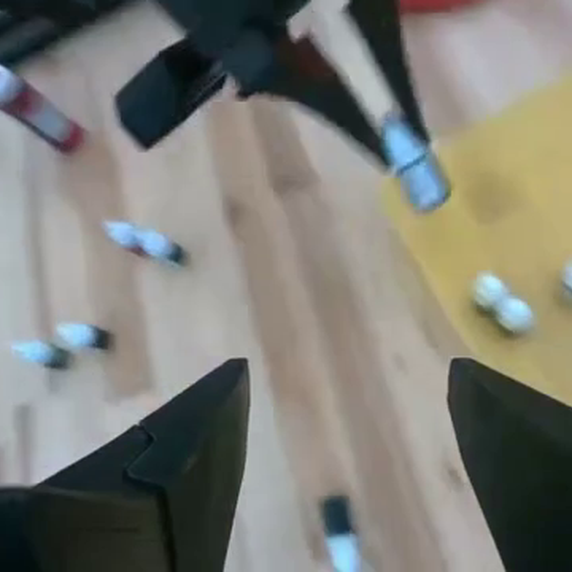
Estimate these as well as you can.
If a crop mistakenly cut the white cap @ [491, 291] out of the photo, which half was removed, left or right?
Right.
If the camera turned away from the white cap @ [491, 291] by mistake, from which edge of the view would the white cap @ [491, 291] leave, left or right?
Right.
